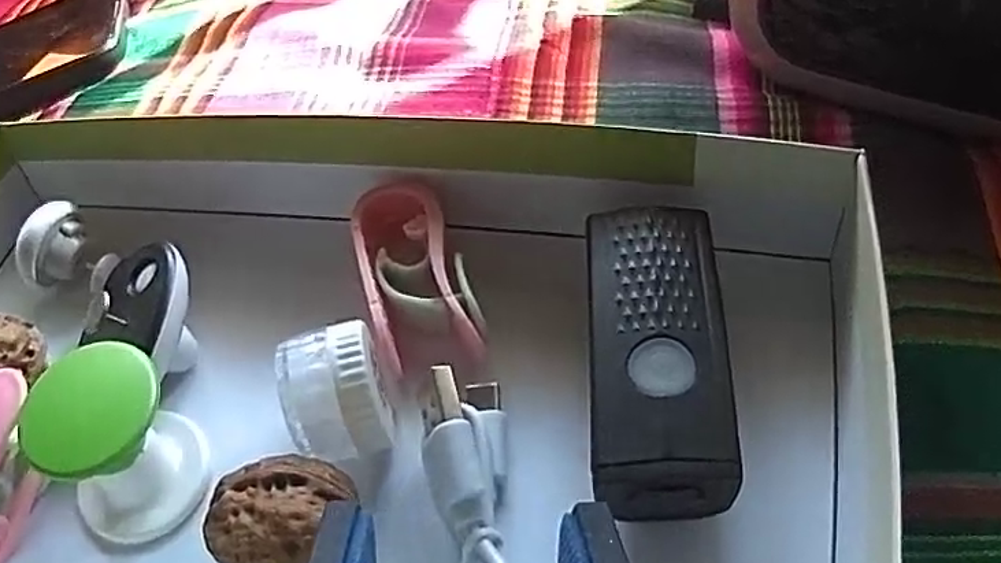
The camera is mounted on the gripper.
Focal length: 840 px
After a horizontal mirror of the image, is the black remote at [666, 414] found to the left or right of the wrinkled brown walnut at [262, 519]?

left

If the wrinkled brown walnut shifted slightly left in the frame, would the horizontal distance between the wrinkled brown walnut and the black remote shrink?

no

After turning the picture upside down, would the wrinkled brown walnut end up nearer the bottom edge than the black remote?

no

